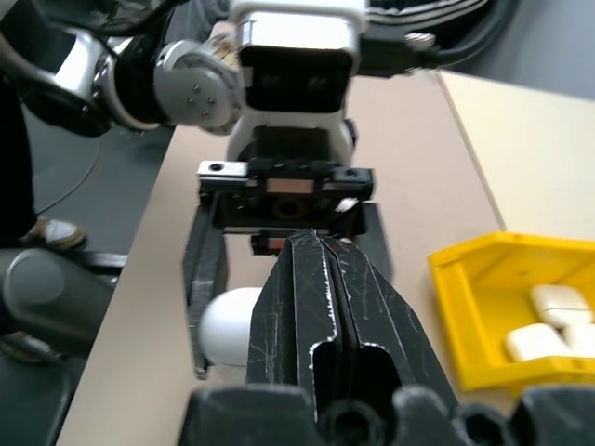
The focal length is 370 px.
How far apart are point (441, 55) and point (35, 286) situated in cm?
42.9

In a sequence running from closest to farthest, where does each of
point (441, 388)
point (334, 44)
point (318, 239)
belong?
point (441, 388) < point (318, 239) < point (334, 44)

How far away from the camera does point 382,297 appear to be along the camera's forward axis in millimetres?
68

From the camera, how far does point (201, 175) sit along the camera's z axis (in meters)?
0.145

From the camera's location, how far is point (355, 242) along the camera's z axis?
0.506 feet

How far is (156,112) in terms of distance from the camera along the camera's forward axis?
278mm

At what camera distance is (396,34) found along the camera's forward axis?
0.130m

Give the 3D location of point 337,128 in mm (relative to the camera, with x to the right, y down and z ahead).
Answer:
(20, -42, 162)

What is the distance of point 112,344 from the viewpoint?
26.6 cm

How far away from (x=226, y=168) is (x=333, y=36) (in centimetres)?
6.5

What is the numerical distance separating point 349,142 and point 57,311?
38.9 cm

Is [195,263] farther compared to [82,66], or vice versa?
[82,66]

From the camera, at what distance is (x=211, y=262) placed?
5.08 inches

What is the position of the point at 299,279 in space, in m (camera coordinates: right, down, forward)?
(0.001, 0.011, 0.069)

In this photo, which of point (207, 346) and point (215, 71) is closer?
point (207, 346)

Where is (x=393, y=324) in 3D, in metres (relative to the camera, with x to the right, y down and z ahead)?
(0.018, 0.018, 0.064)

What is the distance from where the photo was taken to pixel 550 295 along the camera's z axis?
346 mm

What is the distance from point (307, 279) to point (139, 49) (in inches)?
10.00

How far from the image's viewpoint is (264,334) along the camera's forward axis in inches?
2.46

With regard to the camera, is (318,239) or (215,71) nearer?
(318,239)

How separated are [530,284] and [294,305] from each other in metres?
0.371

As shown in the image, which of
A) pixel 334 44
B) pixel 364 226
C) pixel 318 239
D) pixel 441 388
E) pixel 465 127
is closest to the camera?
pixel 441 388

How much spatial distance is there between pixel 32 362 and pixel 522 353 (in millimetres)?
963
